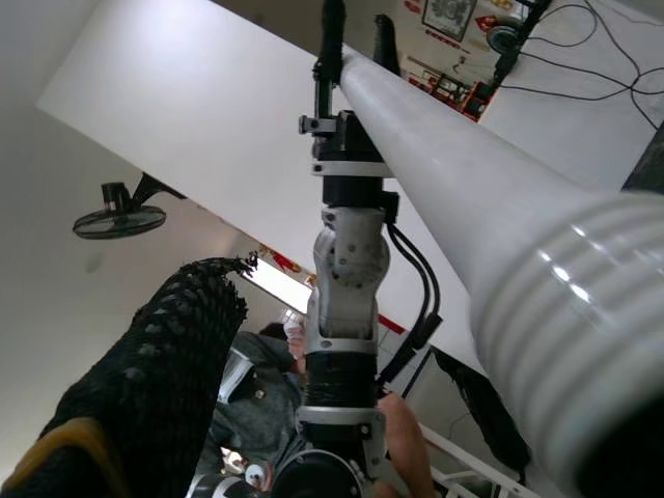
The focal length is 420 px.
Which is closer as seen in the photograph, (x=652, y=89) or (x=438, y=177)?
(x=438, y=177)

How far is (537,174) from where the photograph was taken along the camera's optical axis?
16.5 centimetres

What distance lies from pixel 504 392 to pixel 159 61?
1562 mm

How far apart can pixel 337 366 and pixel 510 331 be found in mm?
250

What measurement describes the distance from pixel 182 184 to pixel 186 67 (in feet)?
1.255

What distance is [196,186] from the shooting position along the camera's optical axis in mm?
1361

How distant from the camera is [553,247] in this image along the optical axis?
0.445 feet

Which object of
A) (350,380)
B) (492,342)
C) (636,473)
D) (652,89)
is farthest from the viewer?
(652,89)

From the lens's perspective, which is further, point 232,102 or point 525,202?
point 232,102

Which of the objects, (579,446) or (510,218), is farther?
(510,218)

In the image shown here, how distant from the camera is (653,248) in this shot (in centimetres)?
11.8

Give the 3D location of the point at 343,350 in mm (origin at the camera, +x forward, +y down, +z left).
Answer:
(375, 99, -13)

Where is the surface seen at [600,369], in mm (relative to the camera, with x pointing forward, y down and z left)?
(108, 34, -70)

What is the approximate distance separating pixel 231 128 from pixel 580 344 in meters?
1.325

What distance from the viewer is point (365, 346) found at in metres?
0.379

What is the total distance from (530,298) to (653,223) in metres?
0.041

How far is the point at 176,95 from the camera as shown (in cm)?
139.4

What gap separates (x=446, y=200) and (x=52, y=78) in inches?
71.11

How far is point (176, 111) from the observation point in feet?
4.567

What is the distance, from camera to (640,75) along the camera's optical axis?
3.795 ft

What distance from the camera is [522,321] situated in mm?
136

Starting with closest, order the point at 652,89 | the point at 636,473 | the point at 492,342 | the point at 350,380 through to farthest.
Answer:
1. the point at 636,473
2. the point at 492,342
3. the point at 350,380
4. the point at 652,89

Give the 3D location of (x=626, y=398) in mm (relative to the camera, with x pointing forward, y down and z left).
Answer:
(102, 39, -73)
